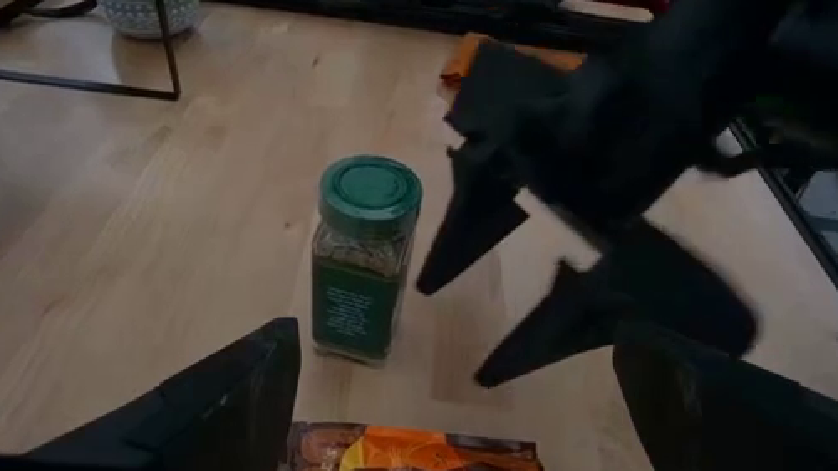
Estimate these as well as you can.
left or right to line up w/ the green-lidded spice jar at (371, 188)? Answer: left
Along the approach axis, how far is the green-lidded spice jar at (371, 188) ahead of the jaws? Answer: roughly 12.6 centimetres
